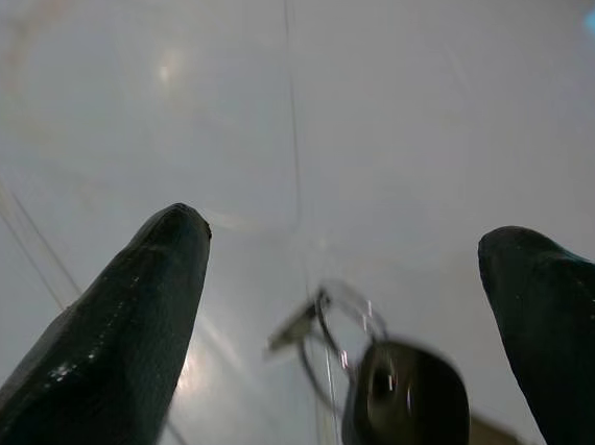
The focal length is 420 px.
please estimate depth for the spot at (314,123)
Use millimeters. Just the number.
196
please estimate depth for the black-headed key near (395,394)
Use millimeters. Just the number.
117
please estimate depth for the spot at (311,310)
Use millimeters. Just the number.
136
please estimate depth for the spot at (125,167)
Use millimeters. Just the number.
152
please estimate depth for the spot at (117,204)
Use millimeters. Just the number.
142
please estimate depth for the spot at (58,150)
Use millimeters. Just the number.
147
